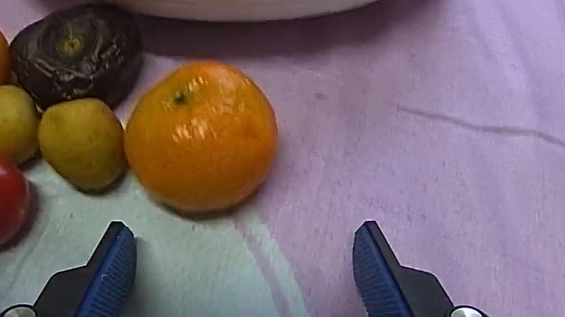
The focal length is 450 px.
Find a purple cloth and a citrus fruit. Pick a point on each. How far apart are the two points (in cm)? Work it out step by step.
Purple cloth: at (553, 124), depth ~ 15.7 cm
Citrus fruit: at (200, 135), depth ~ 11.2 cm
Gap across the image ~ 14.0 cm
Depth gap = 15.7 - 11.2 = 4.5 cm
Total distance = sqrt(gap across the image**2 + depth gap**2) = sqrt(14.0**2 + 4.5**2) = 14.7 cm
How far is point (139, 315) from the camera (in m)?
0.111
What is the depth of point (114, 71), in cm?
14.4
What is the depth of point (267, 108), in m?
0.126
